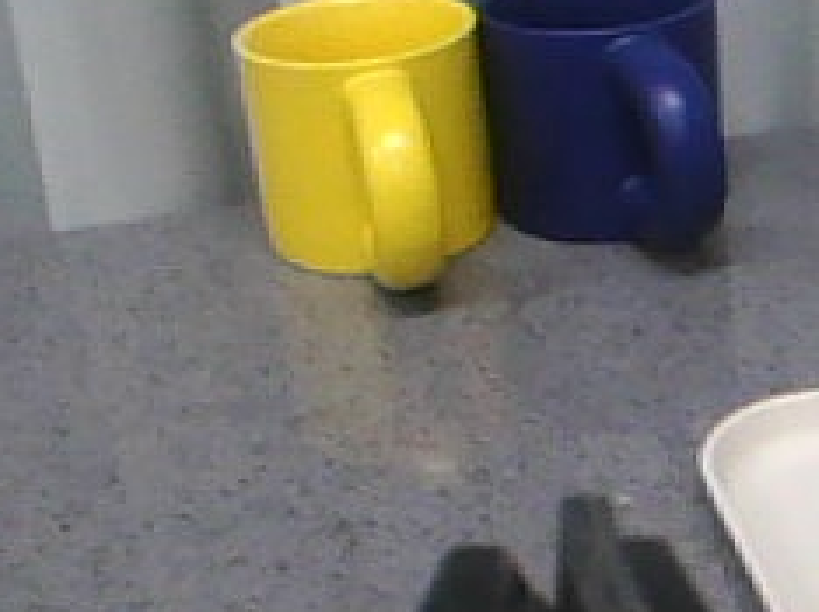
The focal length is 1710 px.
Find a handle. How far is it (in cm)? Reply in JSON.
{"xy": [386, 117], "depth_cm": 57.4}
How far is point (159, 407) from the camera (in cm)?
54.6
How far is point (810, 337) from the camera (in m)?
0.548
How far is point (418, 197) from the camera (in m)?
0.567
